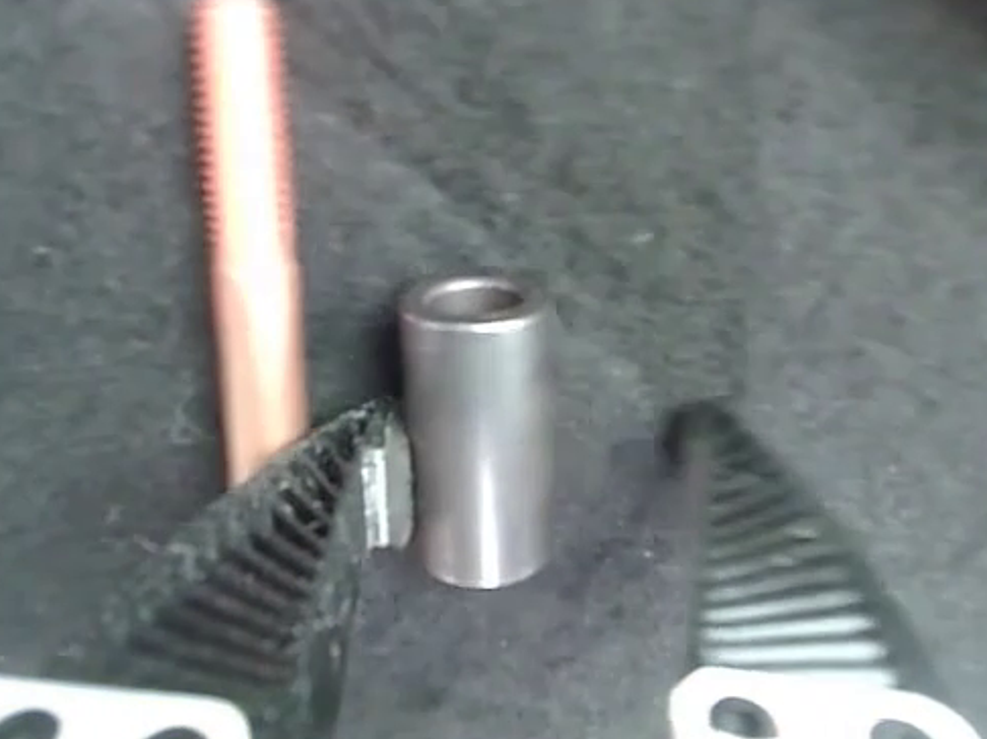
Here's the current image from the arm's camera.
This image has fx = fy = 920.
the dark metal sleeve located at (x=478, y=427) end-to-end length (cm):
4.1
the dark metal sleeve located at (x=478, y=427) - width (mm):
19
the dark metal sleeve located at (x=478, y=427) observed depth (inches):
4.4
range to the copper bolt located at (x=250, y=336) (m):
0.121
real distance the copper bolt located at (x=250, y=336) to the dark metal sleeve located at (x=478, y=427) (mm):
33
